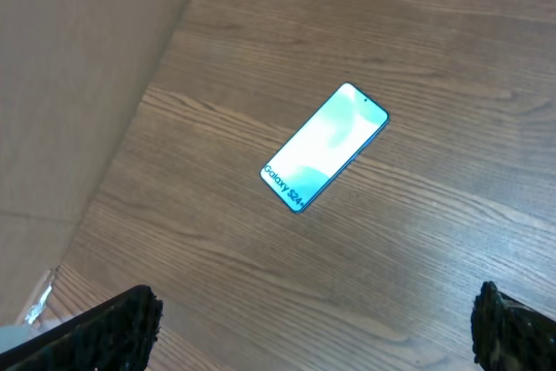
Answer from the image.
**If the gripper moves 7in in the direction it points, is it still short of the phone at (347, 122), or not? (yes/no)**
Yes

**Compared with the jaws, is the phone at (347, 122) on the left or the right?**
Right, as far as I can tell.

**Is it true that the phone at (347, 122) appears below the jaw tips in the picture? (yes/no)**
No.

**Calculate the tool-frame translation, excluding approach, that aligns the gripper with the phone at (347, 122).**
The gripper should go 1.3in to the right and 1.3in down.

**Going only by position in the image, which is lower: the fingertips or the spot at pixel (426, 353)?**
In the image, the spot at pixel (426, 353) appears lower than the fingertips.

